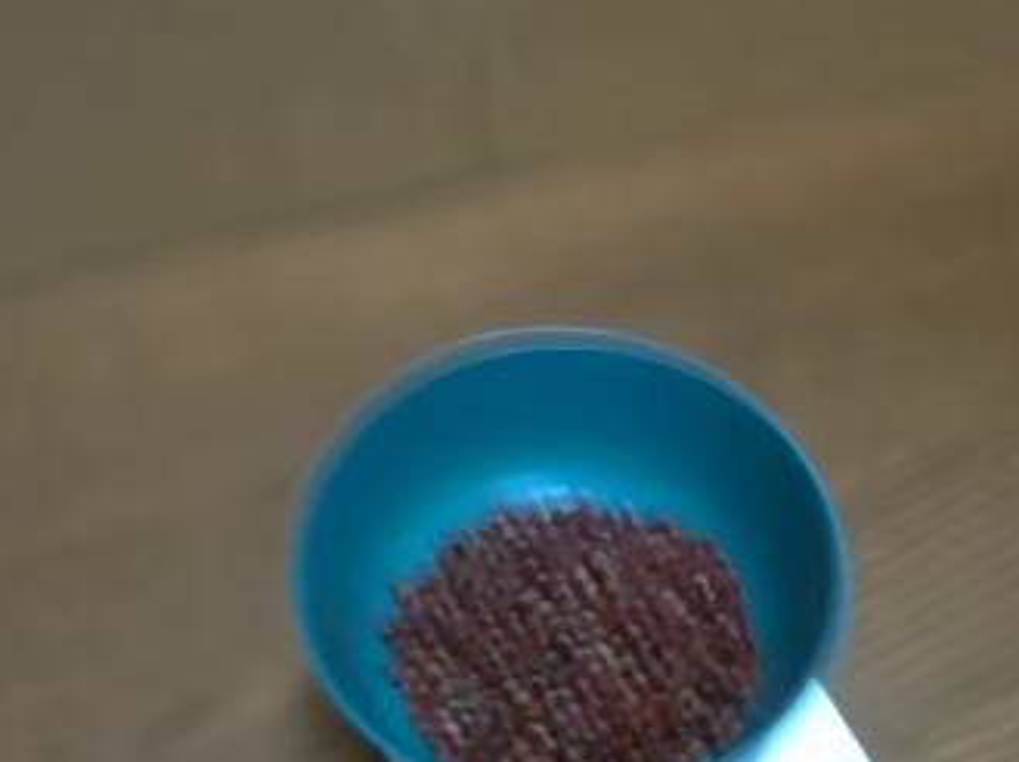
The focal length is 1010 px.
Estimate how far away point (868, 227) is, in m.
0.567
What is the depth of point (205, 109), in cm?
47.2
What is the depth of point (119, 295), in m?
0.505
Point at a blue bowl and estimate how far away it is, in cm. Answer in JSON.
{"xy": [537, 416], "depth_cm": 37.1}
